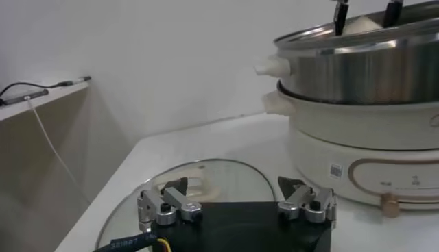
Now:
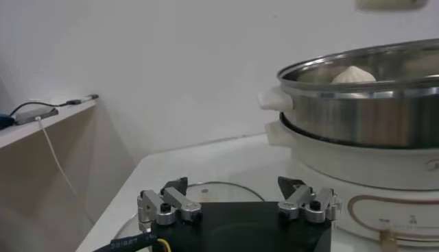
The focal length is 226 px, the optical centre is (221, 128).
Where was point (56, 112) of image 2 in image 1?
[46, 92]
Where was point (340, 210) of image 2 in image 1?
[340, 177]
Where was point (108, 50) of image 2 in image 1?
[99, 28]
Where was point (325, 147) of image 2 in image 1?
[324, 110]
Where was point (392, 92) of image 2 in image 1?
[395, 41]
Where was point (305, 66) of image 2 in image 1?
[303, 35]
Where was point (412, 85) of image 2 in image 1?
[418, 31]
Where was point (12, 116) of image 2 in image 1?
[1, 96]
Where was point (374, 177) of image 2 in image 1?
[375, 138]
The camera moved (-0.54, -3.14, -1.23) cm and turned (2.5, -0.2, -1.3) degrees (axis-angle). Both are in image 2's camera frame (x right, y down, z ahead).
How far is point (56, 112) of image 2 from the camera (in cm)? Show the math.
Match in image 1: (46, 92)
Lens distortion: small
Without the rotation = (46, 92) rotated by (-2.5, 0.2, 1.3) degrees = (49, 98)
Shift in y = 98 − 112 = -14 px
Pixels from centre = 98 − 128 = -30 px
Depth = (focal length × move down − pixels from centre × move ahead) ÷ shift = (226 × (-3.14) − (-30) × (-1.23)) ÷ (-14) = (-709.64 − 36.9) ÷ (-14) = -746.54 ÷ (-14) = 53.3 cm
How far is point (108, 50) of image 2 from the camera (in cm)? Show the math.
Match in image 1: (99, 28)
Lens distortion: small
Without the rotation = (99, 28) rotated by (-2.5, 0.2, 1.3) degrees = (104, 37)
Shift in y = 37 − 50 = -13 px
Pixels from centre = 37 − 128 = -91 px
Depth = (focal length × move down − pixels from centre × move ahead) ÷ shift = (226 × (-3.14) − (-91) × (-1.23)) ÷ (-13) = (-709.64 − 111.93) ÷ (-13) = -821.57 ÷ (-13) = 63.2 cm
